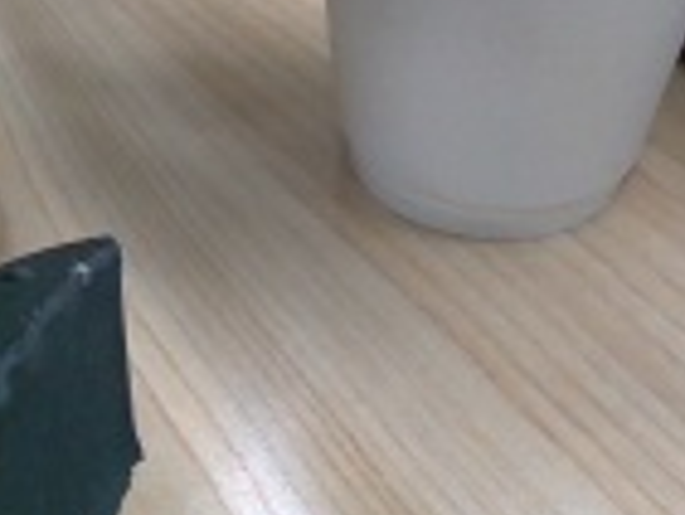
### Is the point at (157, 488) farther from the camera than the point at (313, 31), or is it the other way around?
point at (313, 31)

### Could you check which is nearer to the camera, the point at (512, 454) or the point at (332, 289)?
point at (512, 454)

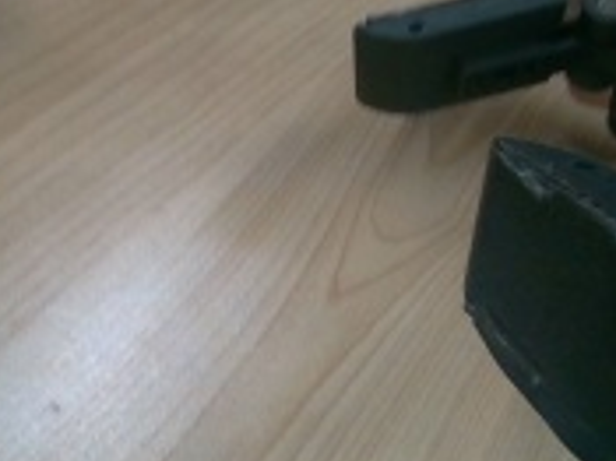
### Is the point at (86, 153) farther from the camera than the point at (170, 339), or is it the other way around?
point at (86, 153)

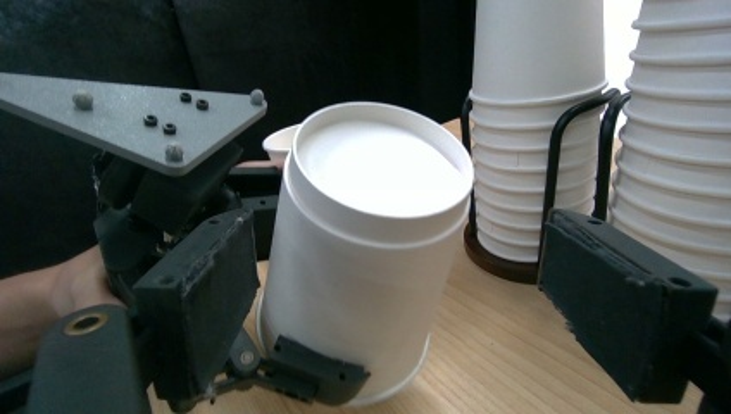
### Is the point at (147, 278) farther from the camera than the point at (524, 361), or is it the other way around?
point at (524, 361)

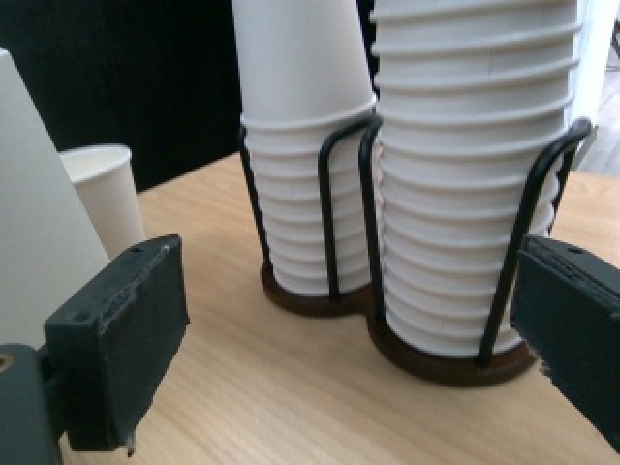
### Is the point at (518, 219) farther from the camera than the point at (245, 146), or is it the other way around?
point at (245, 146)

